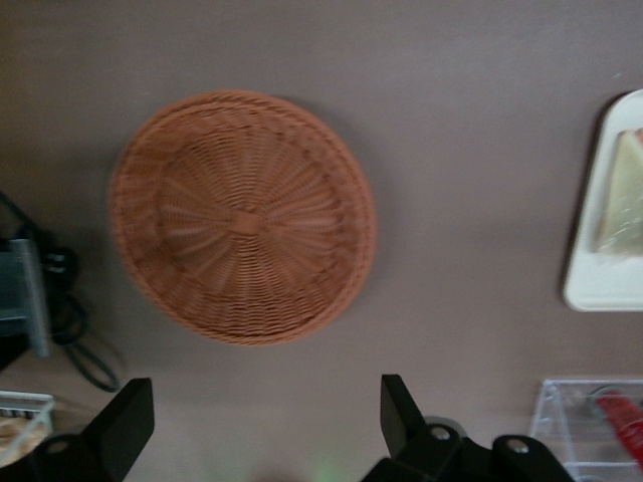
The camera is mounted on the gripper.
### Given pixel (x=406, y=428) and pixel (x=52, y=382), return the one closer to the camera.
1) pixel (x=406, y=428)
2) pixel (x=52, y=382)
1

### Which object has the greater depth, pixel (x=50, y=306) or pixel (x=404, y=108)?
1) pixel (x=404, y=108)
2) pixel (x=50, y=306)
2

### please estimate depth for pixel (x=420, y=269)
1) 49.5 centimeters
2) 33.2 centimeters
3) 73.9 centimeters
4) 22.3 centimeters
1

